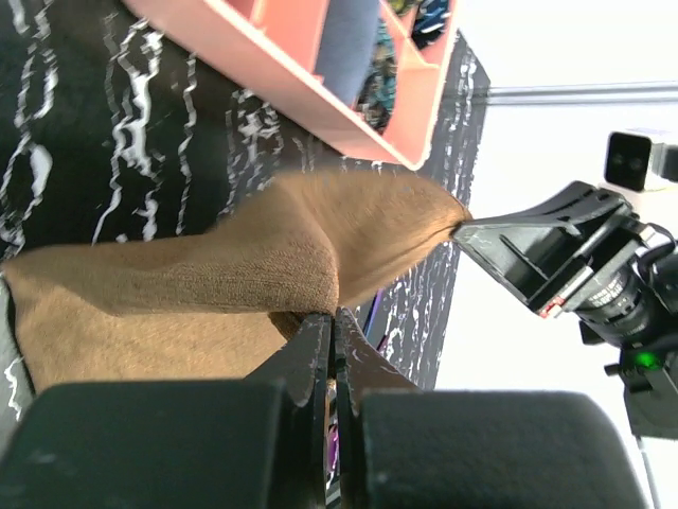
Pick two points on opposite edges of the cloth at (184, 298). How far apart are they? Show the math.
True size ≈ 28.6 cm
Opposite edges: (20, 349), (466, 212)
Size in the image = √((466 − 20)² + (349 − 212)²) = 467 px
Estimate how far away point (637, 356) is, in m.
0.33
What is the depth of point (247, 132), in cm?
34.1
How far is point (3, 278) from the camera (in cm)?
22.2
